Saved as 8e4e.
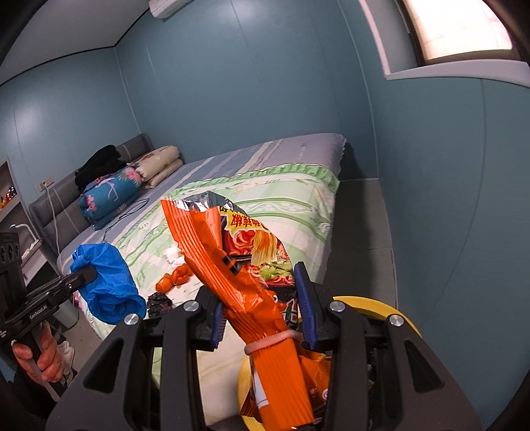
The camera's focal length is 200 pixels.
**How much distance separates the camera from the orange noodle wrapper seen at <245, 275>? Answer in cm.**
8.8

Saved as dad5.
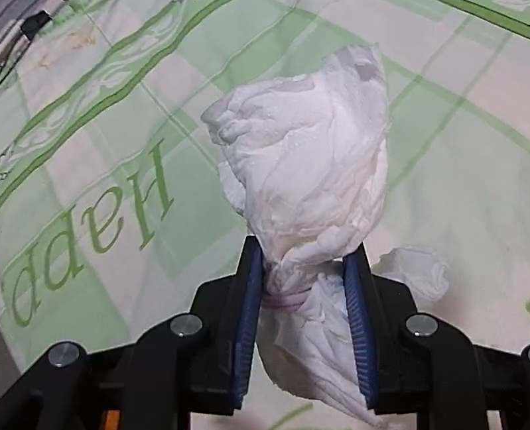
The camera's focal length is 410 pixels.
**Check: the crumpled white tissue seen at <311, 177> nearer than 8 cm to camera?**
nope

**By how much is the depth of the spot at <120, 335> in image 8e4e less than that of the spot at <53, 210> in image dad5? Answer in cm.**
32.5

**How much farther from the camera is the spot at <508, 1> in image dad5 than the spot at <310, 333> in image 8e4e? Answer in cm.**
22.7

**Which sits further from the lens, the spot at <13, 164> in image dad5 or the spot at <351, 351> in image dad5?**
spot at <13, 164> in image dad5

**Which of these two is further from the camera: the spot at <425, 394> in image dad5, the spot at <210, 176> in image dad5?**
spot at <210, 176> in image dad5

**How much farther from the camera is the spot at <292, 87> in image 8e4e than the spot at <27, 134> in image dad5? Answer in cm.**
97.4

